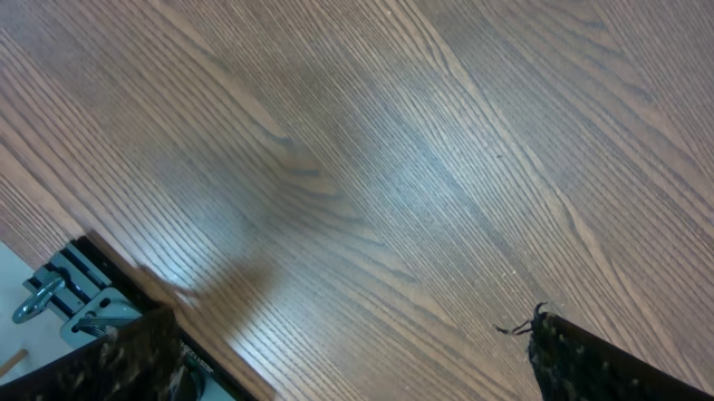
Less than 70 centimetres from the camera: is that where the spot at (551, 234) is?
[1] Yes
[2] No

1

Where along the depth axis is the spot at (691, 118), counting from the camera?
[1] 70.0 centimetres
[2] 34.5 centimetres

2

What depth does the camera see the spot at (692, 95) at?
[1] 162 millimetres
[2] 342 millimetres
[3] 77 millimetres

2

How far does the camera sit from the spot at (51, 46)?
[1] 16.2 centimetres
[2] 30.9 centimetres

2

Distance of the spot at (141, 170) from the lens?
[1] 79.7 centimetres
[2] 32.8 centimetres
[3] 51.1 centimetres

2

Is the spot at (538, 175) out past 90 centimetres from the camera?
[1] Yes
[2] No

2

